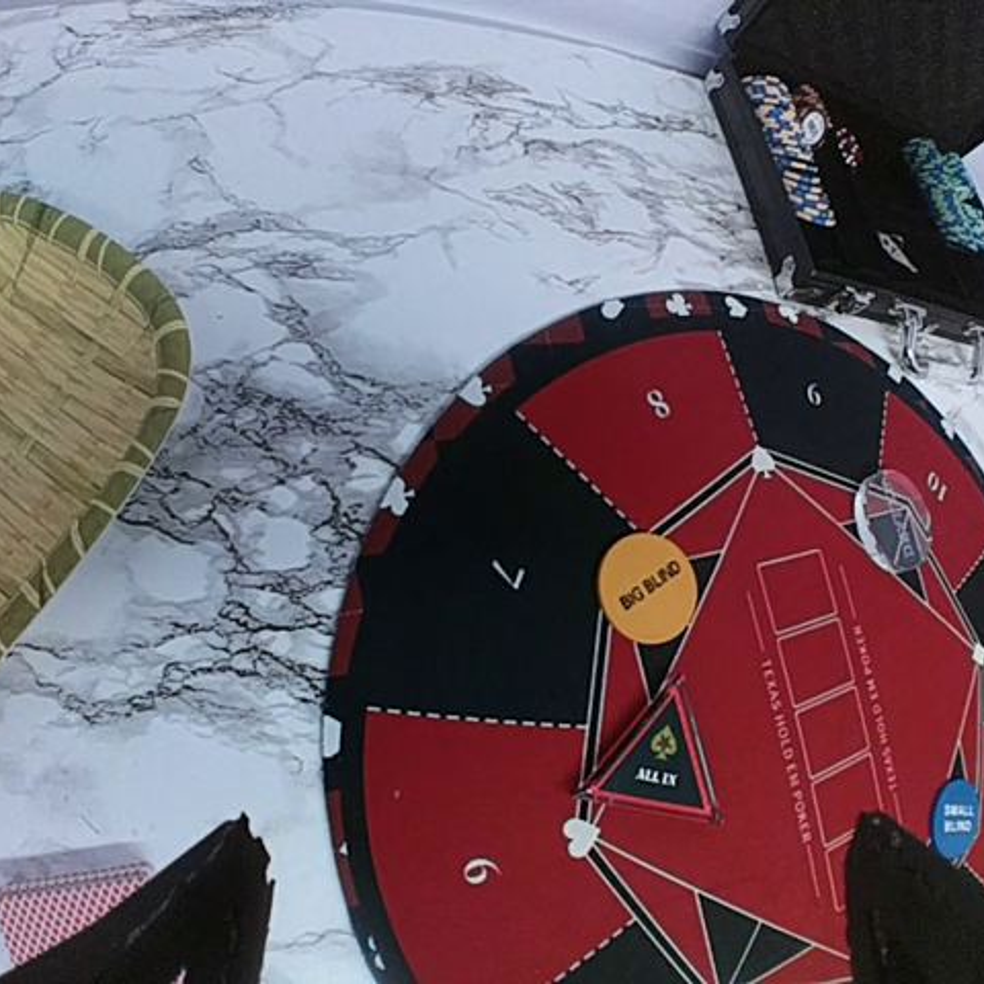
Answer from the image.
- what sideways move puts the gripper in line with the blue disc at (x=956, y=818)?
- 23.7 cm to the right.
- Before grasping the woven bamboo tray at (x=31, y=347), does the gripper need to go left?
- Yes.
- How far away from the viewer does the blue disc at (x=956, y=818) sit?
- ~32.8 cm.
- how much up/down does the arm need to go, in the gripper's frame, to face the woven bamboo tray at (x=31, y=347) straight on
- 5.3 cm up.
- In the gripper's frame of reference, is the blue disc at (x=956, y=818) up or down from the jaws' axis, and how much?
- 21.6 cm down.
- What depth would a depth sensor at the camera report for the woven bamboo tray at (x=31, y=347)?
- ~21.9 cm.
